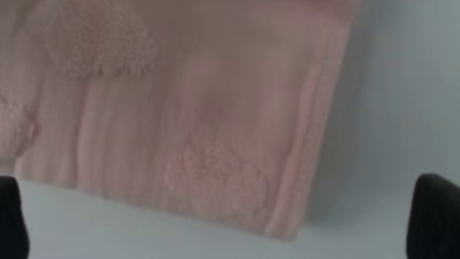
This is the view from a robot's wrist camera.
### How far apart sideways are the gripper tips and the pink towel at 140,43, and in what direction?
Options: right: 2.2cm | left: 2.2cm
left: 2.2cm

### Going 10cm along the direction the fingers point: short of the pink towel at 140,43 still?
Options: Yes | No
No

